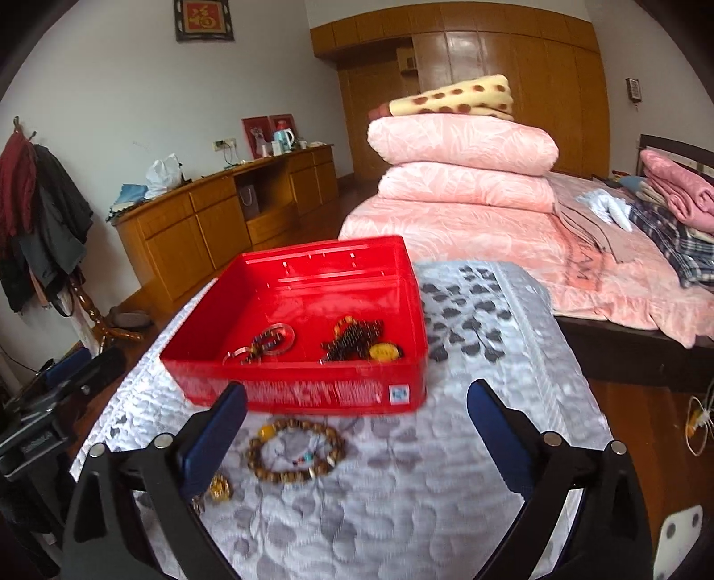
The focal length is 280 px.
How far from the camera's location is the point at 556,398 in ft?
0.625

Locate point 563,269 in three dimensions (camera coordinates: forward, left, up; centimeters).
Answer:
(58.2, -55.4, 9.3)

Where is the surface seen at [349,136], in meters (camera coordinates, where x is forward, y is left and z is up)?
(3.616, 0.114, 2.542)

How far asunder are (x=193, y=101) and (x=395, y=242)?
7.742 ft

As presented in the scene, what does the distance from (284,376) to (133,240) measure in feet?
5.455

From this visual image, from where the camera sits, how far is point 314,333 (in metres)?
0.322

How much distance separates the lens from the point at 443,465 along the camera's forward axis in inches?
6.72

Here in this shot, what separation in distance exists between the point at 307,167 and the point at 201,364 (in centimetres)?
251.8

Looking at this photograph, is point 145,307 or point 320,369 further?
point 145,307

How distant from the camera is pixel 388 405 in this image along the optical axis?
0.209m

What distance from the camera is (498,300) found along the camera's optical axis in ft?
1.052

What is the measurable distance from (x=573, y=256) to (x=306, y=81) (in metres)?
3.566

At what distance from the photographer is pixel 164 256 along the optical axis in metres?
1.276

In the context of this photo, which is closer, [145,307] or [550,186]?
[550,186]

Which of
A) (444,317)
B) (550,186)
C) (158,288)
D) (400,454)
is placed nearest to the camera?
(400,454)

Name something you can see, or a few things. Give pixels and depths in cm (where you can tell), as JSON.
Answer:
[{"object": "yellow stone", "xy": [384, 352], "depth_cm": 26.6}, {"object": "brown bead bracelet", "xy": [297, 451]}, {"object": "cloth", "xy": [402, 513], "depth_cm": 14.5}, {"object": "red plastic box", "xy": [313, 393], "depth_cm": 20.3}]

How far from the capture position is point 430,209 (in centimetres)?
82.5

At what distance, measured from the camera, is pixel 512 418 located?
7.4cm
